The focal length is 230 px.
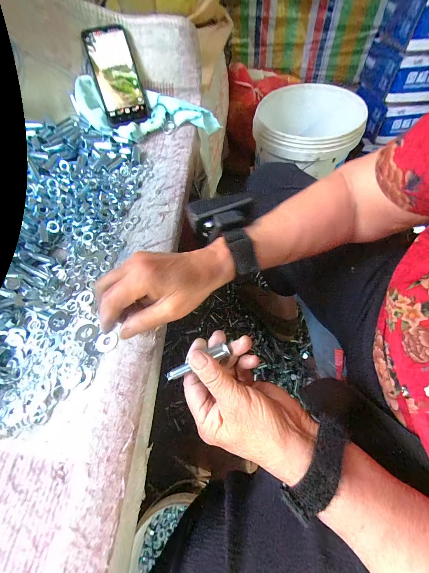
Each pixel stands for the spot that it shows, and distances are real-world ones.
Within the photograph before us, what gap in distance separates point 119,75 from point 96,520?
60.3 centimetres

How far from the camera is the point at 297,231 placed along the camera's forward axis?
0.244 m

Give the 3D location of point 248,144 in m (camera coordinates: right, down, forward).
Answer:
(0.135, -0.562, 0.910)

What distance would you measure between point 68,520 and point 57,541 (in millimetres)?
13

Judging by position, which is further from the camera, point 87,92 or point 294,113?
point 294,113

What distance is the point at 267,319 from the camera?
2.114 feet

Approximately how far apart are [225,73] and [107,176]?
64.9cm

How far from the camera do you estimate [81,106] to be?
15.94 inches

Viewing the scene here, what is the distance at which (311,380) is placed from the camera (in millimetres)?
616

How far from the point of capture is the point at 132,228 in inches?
12.64

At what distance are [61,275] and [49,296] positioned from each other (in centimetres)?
3.1

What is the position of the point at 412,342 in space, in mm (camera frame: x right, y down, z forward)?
(198, 56, 230)

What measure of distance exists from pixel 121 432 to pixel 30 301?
0.185 metres

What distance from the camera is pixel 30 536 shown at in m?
0.178

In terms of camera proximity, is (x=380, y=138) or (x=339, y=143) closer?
(x=339, y=143)

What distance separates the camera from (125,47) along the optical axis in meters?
0.403

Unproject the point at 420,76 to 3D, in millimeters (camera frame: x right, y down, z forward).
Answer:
(620, -632, 691)

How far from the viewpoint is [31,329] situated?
25.5 centimetres

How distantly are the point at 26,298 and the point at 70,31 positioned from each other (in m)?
0.445

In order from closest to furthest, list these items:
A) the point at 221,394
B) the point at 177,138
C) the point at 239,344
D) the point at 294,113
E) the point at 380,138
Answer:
the point at 221,394 → the point at 239,344 → the point at 177,138 → the point at 294,113 → the point at 380,138

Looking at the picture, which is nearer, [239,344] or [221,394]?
[221,394]

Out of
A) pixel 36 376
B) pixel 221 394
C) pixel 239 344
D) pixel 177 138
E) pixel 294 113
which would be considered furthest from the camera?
pixel 294 113

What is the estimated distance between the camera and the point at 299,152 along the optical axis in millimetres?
617
